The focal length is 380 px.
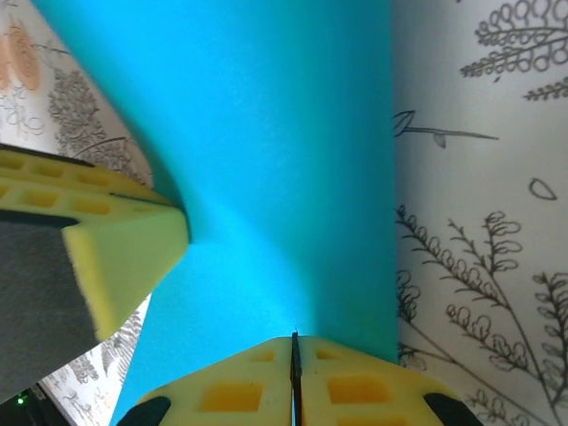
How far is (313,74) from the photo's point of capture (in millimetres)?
75

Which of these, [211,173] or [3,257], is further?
[211,173]

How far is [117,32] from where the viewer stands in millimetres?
114

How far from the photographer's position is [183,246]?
0.397 feet

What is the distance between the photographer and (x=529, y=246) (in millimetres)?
61

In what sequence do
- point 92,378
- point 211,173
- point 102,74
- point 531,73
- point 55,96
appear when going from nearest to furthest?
point 531,73 < point 211,173 < point 102,74 < point 55,96 < point 92,378

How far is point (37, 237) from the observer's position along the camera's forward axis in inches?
3.32

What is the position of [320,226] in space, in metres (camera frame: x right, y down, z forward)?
(0.008, 0.003, 0.086)

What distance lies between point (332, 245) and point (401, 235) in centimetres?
1.6

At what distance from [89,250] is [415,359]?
8.0 centimetres

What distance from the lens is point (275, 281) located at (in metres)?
0.102

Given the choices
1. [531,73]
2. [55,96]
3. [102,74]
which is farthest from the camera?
[55,96]

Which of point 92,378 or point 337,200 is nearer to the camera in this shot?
point 337,200

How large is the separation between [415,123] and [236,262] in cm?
6.5

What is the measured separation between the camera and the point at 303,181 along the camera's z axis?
85mm

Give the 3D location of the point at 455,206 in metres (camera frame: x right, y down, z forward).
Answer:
(0.031, -0.001, 0.067)

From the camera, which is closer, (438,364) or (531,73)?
(531,73)

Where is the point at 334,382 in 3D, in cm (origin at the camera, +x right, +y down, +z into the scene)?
(1.0, 3.2, 7.0)

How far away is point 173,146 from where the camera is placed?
4.44 inches

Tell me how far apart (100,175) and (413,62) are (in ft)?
0.336

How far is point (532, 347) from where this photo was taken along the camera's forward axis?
0.066m

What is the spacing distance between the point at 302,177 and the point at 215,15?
1.68 inches
